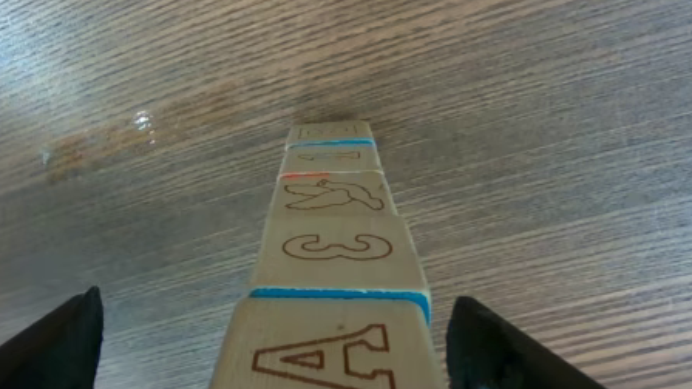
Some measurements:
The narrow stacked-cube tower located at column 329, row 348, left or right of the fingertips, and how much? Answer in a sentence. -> That's 0.8 cm right.
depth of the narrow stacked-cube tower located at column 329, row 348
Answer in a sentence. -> The narrow stacked-cube tower located at column 329, row 348 sits about 6.7 cm away.
